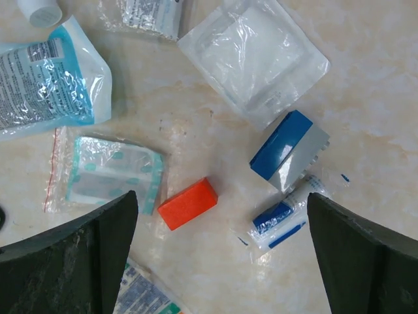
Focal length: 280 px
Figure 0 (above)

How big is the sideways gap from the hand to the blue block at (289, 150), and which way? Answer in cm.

right: 5.5 cm

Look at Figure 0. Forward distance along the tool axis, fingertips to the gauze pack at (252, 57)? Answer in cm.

14.9 cm

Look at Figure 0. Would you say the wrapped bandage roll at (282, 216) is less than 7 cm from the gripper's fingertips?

no

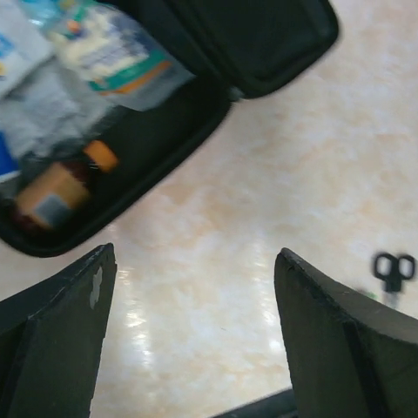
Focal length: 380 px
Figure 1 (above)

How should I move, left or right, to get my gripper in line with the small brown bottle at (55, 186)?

left

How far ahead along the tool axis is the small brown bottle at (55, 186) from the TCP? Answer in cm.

13.6 cm

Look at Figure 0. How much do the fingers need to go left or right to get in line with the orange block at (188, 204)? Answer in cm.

left: 3.3 cm

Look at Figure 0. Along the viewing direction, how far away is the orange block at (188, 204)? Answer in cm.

25.7 cm

